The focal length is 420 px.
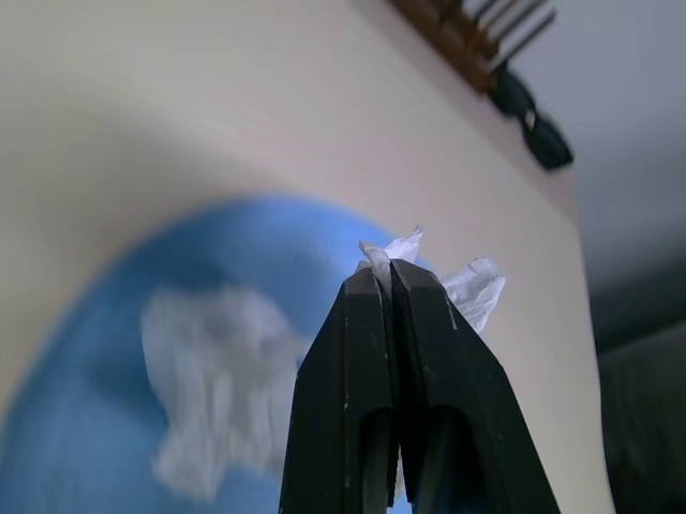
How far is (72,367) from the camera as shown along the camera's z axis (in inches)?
4.84

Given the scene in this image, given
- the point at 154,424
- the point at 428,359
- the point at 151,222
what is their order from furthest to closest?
the point at 151,222
the point at 154,424
the point at 428,359

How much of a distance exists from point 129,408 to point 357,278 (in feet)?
0.285

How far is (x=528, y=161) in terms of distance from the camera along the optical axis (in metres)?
0.485

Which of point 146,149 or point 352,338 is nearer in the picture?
point 352,338

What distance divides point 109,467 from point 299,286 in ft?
0.326

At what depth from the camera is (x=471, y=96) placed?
1.520 feet

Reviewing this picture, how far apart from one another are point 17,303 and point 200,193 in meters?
0.088

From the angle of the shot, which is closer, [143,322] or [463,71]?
[143,322]

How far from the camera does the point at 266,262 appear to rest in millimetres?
185

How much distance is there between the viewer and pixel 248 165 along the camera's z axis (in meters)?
0.223

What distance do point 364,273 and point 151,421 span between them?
3.32 inches

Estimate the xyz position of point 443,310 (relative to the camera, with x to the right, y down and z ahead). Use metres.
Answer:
(0.018, 0.009, 0.071)

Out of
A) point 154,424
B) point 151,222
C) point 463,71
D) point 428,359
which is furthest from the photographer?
point 463,71

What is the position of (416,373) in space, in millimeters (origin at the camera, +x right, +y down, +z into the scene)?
(12, 18, 63)

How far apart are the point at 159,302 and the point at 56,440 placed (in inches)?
1.91

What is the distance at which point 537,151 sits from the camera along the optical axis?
466 millimetres

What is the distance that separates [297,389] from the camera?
6.3 cm

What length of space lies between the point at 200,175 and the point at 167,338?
93 mm

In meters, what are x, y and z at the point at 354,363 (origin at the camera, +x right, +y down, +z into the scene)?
(0.003, 0.016, 0.062)

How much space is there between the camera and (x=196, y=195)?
194 millimetres

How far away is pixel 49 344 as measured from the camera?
4.99 inches
